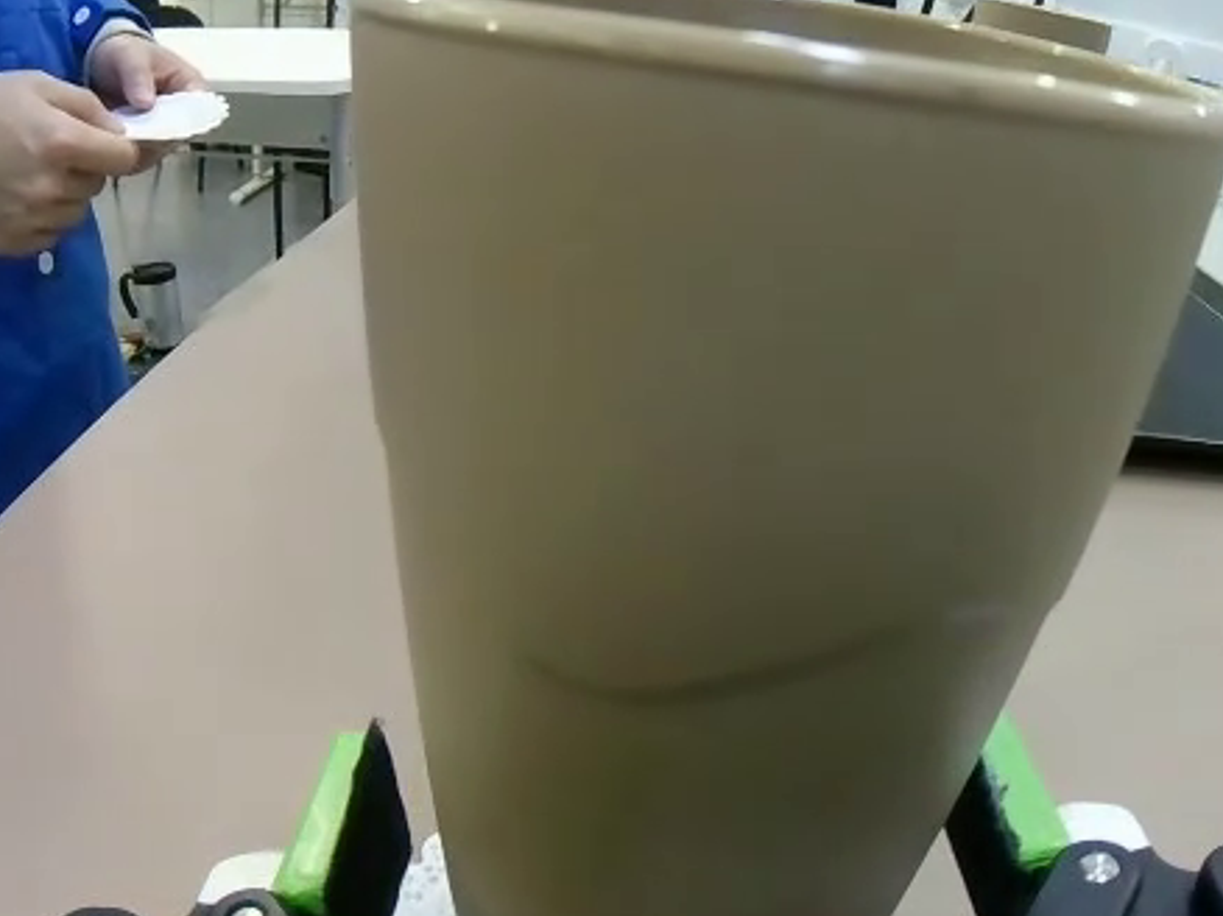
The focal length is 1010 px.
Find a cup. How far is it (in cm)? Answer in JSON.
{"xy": [772, 300], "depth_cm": 6.4}
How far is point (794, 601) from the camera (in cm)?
7.6
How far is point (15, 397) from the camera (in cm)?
47.2
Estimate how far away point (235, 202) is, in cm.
275.2
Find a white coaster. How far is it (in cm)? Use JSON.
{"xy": [194, 113], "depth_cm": 49.3}
